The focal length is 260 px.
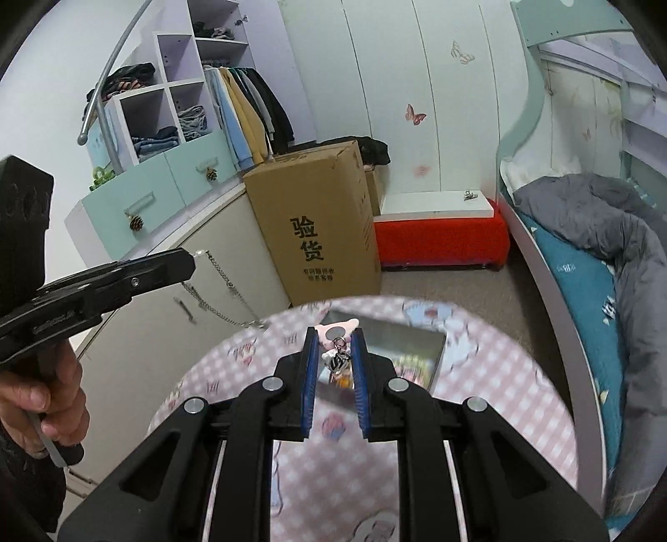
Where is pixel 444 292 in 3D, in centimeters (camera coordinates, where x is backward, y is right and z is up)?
(-130.9, 60.9, -11.5)

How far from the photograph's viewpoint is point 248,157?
3.492ft

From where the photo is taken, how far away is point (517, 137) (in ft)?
3.474

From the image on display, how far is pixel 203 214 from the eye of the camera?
879 millimetres

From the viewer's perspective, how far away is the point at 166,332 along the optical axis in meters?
0.664

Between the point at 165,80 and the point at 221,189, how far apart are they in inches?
22.70

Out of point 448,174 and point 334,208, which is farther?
point 448,174

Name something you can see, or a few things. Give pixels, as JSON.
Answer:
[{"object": "pink keychain charm", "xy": [351, 323]}, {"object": "silver chain", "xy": [229, 284]}]

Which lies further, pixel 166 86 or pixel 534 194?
pixel 534 194

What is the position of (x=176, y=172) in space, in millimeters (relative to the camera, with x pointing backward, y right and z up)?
(-780, -582, 370)

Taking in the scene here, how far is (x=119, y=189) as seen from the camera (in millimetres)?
567

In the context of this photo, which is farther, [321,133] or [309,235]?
[321,133]

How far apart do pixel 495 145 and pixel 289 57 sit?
129.9 cm

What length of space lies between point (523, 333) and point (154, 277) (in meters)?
1.338

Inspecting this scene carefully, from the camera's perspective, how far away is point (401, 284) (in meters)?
1.445

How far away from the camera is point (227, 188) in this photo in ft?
3.492

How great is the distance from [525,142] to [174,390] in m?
1.840

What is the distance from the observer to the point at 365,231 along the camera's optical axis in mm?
1108
